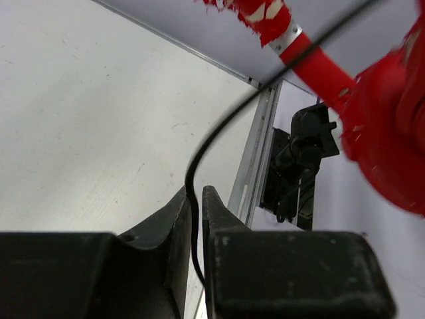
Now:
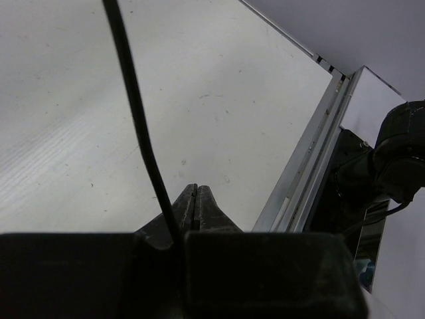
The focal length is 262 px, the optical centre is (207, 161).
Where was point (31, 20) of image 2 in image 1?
[41, 98]
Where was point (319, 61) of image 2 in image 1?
[250, 81]
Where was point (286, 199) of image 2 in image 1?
[245, 185]
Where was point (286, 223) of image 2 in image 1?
[248, 202]
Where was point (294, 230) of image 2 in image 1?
[253, 206]
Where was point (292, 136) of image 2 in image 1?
[240, 141]
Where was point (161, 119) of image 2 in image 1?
[149, 148]
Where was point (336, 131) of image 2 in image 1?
[270, 131]
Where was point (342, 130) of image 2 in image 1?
[274, 129]
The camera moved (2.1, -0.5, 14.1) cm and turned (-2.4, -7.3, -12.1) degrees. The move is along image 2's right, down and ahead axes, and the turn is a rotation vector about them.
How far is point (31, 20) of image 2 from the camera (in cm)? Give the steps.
Same point in image 1: (41, 98)
Lens distortion: small
Corrected for the turn = (41, 98) rotated by (2.4, 7.3, 12.1) degrees = (99, 62)
Disparity in x = 99 - 31 = 68 px
Pixels from centre = 99 - 207 = -108 px
Depth = (focal length × move right - pixels from centre × move ahead) / disparity = (262 × 2.1 - (-108) × 14.1) / 68 = (550.2 - (-1522.8)) / 68 = 2073 / 68 = 30.5 cm
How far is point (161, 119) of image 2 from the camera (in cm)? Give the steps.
Same point in image 1: (149, 148)
Lens distortion: small
Corrected for the turn = (149, 148) rotated by (2.4, 7.3, 12.1) degrees = (188, 129)
Disparity in x = 188 - 161 = 27 px
Pixels from centre = 188 - 207 = -19 px
Depth = (focal length × move right - pixels from centre × move ahead) / disparity = (262 × 2.1 - (-19) × 14.1) / 27 = (550.2 - (-267.9)) / 27 = 818.1 / 27 = 30.3 cm
